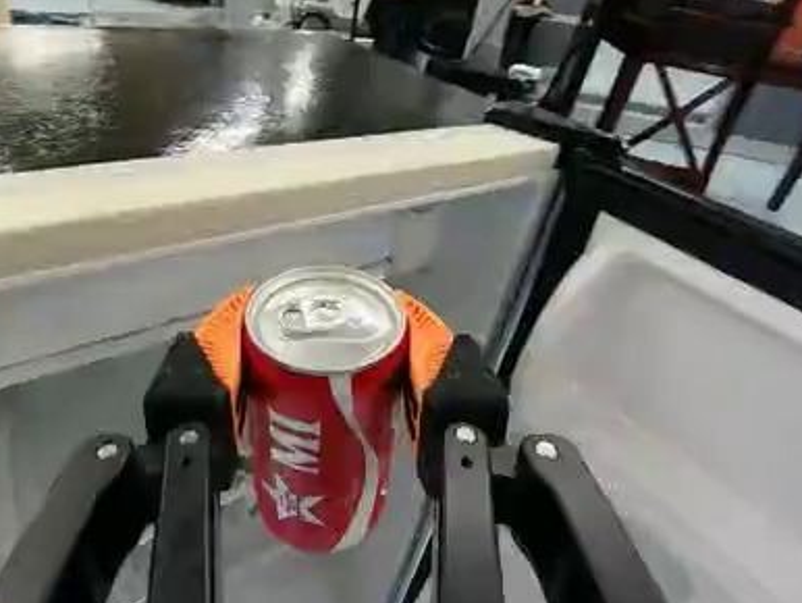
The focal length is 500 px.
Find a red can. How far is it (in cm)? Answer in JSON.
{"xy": [323, 327], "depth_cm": 16.4}
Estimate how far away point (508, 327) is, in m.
0.444
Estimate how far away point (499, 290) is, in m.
0.428
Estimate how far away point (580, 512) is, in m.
0.106
